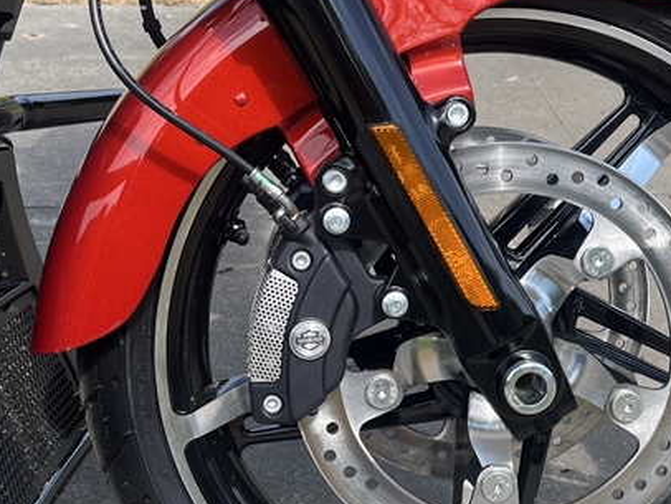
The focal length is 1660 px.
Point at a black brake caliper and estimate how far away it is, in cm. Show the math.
Location: (306, 324)
Opposite edges: (273, 423), (336, 238)
Apparent size = sqrt((336 - 273)**2 + (423 - 238)**2) = 195 px
Physical size ~ 14.6 cm
Distance from the camera = focal length * physical size / apparent size = 1660 * 14.6 / 195 = 124.3 cm
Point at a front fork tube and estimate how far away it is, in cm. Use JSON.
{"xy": [392, 98], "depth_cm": 117.6}
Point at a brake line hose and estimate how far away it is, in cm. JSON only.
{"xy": [136, 88], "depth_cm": 118.7}
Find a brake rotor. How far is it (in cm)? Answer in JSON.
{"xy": [589, 382], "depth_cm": 131.4}
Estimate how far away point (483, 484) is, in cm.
130.4
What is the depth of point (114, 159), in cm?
121.9
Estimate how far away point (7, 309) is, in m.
1.40
